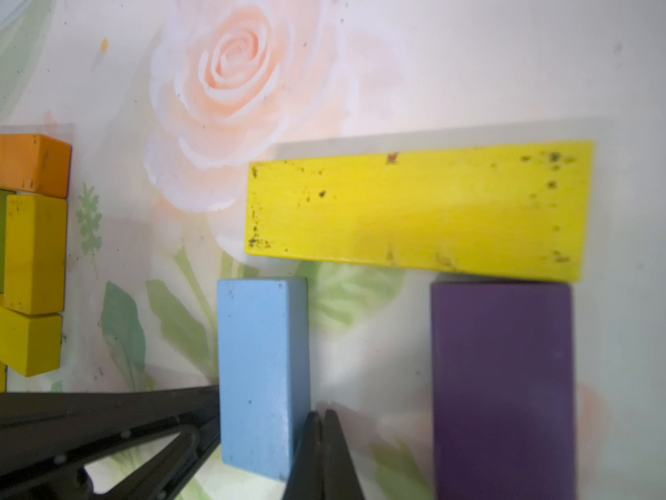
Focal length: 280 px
Prompt: Estimate the camera's range to the yellow block at pixel [417, 208]. Reply in plain English.
Response: The depth of the yellow block at pixel [417, 208] is 74 millimeters.

Prompt: what's the real distance the point at [58, 259] to the yellow block at pixel [417, 208]
Reply in plain English.
Response: The yellow block at pixel [417, 208] lies at a distance from the point at [58, 259] of about 189 millimeters.

Prompt: Find the real distance, not the image one, between the purple block at pixel [500, 381] and the light blue block at pixel [262, 372]. Reply in plain English.
Response: Straight-line distance, the purple block at pixel [500, 381] to the light blue block at pixel [262, 372]: 67 millimeters.

Prompt: What's the as-the-crow-flies distance from the point at [546, 51] to the point at [523, 237]? Reply in plain English.
Response: Straight-line distance, the point at [546, 51] to the point at [523, 237]: 48 millimeters.

Prompt: Let me know the depth of the light blue block at pixel [262, 372]. Reply in plain English.
Response: The photo places the light blue block at pixel [262, 372] at a depth of 89 millimeters.

Prompt: How much distance separates the camera from the purple block at pixel [500, 381]? Reply in plain English.
Response: The z-distance from the camera to the purple block at pixel [500, 381] is 67 millimeters.

Prompt: Could you work out the distance between the point at [388, 343] and the point at [501, 484]? Reply in plain English.
Response: Between the point at [388, 343] and the point at [501, 484], the distance is 40 millimeters.

